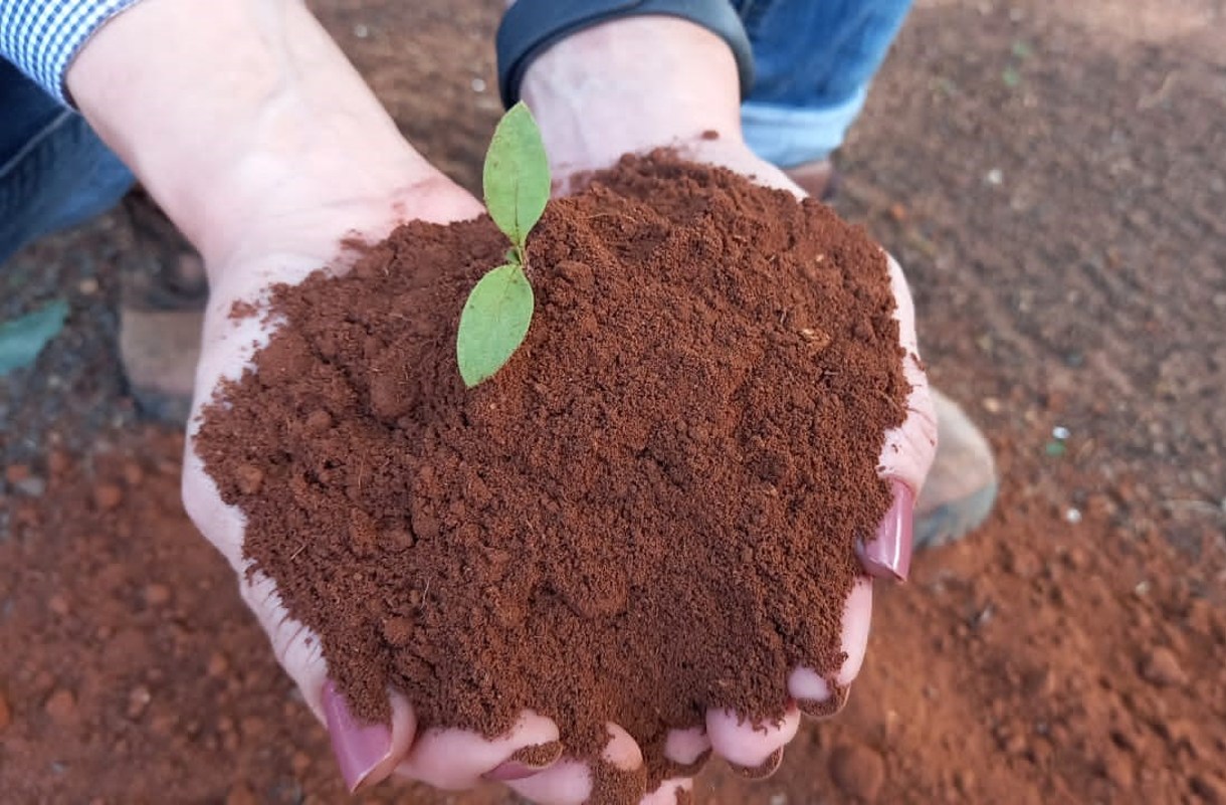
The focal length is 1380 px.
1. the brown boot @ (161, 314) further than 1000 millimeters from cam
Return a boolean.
false
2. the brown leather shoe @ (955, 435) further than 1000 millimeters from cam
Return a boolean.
false
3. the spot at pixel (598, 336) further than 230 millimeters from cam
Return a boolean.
true
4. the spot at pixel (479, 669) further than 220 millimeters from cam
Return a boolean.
true
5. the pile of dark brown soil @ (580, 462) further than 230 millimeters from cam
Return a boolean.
true
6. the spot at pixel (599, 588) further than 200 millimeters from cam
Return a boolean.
true
